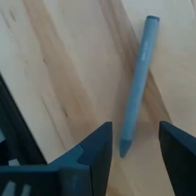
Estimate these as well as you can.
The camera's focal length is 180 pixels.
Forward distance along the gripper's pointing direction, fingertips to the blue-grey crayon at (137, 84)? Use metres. 0.007 metres
